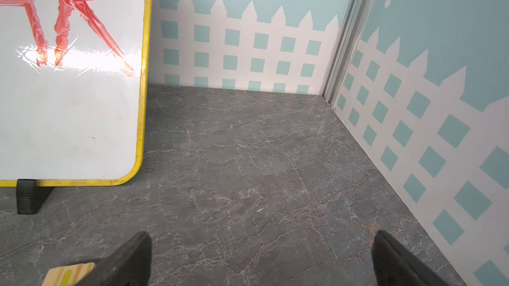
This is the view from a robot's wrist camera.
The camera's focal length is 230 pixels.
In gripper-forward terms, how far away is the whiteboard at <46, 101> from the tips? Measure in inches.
roughly 5.3 inches
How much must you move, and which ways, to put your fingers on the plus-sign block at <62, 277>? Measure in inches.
left: 5.7 inches, then down: 3.2 inches, then forward: 1.4 inches
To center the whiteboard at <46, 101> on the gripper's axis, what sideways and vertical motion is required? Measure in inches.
left: 8.1 inches, then up: 0.3 inches
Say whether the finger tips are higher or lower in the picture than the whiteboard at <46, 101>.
lower
